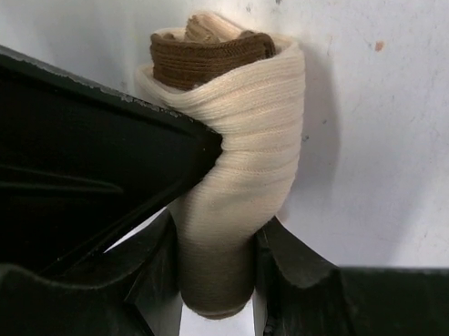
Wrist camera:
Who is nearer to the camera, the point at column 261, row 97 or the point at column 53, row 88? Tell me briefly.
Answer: The nearer one is the point at column 53, row 88.
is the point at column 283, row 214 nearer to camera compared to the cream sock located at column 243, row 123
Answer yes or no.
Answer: no
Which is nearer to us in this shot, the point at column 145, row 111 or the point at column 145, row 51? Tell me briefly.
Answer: It's the point at column 145, row 111.
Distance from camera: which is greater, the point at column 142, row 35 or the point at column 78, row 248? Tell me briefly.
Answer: The farther one is the point at column 142, row 35.
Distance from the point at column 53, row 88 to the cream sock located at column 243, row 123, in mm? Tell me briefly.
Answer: Roughly 48 mm in a straight line.
